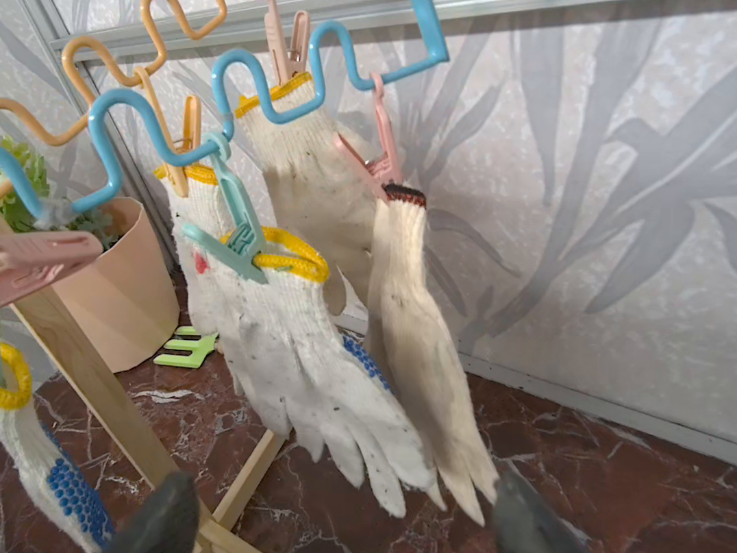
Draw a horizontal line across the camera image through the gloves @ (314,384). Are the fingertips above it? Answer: No.
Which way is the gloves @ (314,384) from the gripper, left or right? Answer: Left.
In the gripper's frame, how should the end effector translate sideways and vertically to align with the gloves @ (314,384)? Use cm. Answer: 1.6 centimeters left; 10.6 centimeters down.
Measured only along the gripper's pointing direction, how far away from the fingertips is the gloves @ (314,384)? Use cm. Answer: 13.8 centimeters.
